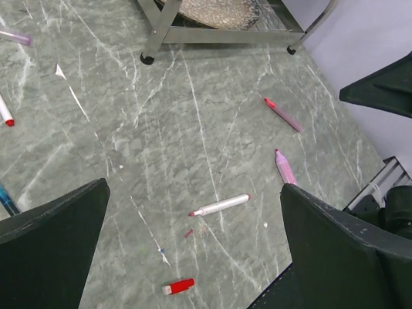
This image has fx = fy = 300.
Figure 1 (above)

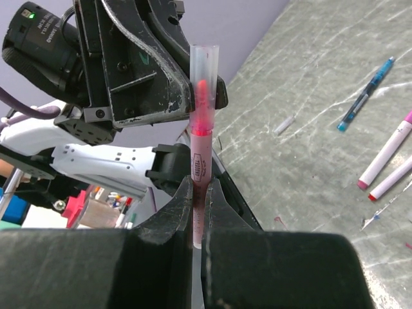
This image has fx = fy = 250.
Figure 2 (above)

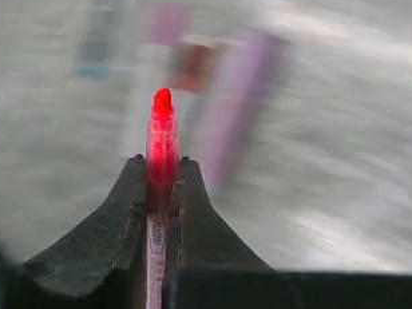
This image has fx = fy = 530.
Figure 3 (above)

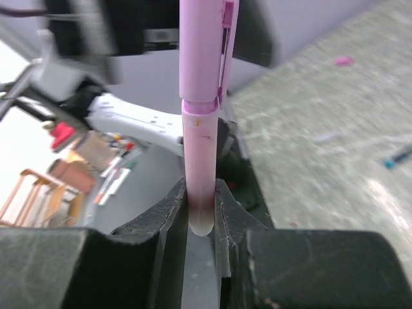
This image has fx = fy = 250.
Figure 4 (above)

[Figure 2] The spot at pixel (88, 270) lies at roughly 3.1 cm from the camera.
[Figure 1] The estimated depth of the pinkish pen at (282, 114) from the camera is 61.3 cm.
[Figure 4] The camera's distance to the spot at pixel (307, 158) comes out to 45.6 cm.
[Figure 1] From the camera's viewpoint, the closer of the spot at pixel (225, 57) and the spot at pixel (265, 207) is the spot at pixel (265, 207).
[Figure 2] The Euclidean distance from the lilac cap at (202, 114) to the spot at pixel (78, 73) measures 17.5 cm.
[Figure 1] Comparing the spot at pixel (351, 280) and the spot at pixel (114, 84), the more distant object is the spot at pixel (114, 84).
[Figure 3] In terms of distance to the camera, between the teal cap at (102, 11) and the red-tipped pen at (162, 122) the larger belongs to the teal cap.
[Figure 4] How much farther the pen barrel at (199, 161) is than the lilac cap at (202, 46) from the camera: 2.9 cm.
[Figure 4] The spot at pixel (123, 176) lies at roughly 75.9 cm from the camera.
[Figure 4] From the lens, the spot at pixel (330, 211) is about 38.0 cm away.
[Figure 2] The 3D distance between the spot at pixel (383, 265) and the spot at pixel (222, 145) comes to 38.6 cm.
